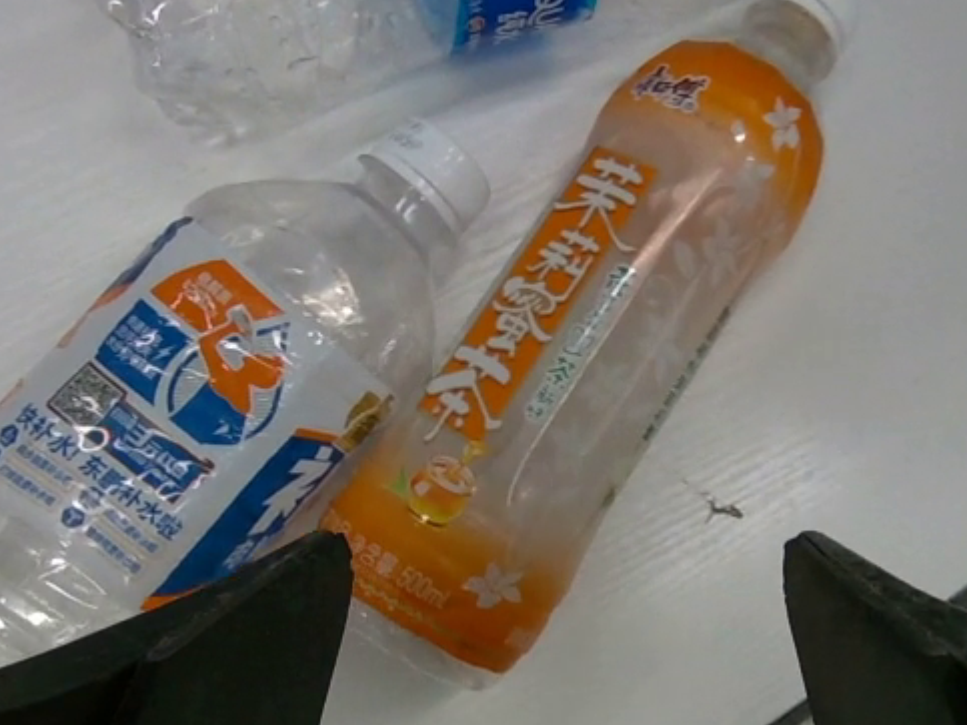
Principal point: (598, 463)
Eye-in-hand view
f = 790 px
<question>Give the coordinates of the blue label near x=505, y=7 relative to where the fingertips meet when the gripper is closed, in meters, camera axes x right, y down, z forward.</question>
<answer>(-0.018, -0.136, 0.054)</answer>
